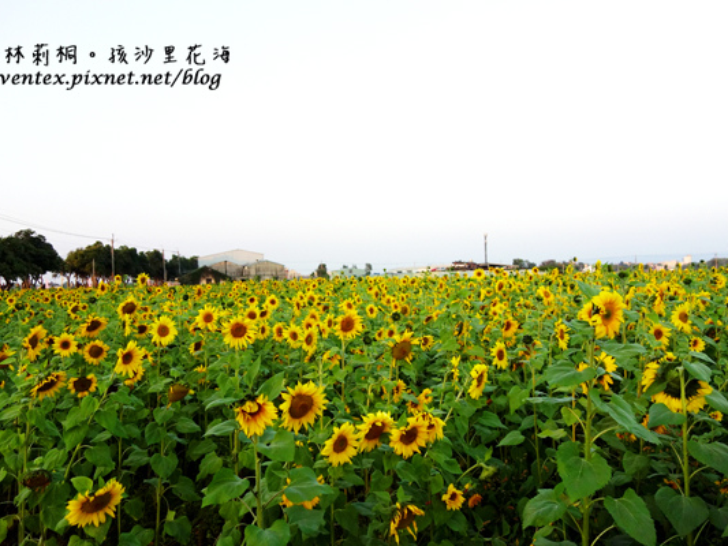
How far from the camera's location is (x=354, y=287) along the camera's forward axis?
10097 mm

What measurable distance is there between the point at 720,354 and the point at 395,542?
353 cm

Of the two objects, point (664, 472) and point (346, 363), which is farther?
point (346, 363)

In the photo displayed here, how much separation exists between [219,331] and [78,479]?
230cm

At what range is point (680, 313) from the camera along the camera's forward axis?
3739 mm

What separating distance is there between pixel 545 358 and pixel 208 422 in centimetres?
250

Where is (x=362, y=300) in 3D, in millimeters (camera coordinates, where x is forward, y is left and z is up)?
(6665, 17, -381)

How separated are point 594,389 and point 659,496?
0.54 m

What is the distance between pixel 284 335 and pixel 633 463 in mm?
2626

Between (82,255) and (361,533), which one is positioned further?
(82,255)

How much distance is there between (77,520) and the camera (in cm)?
235

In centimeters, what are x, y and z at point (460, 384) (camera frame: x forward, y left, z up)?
(297, -59, -67)

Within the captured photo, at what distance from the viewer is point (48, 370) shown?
2.81 m

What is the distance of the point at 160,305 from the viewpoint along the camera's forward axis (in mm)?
6287

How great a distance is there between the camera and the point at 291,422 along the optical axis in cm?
207

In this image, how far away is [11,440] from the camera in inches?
101

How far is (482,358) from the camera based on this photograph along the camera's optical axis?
144 inches

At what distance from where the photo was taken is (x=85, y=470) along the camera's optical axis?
9.39ft

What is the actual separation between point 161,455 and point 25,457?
0.67m

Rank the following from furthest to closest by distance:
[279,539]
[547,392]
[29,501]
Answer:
[547,392], [29,501], [279,539]

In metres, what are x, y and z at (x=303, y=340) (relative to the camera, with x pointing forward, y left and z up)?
(3.54, 0.43, -0.49)

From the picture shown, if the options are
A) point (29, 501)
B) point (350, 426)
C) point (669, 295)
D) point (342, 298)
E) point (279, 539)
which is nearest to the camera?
point (279, 539)
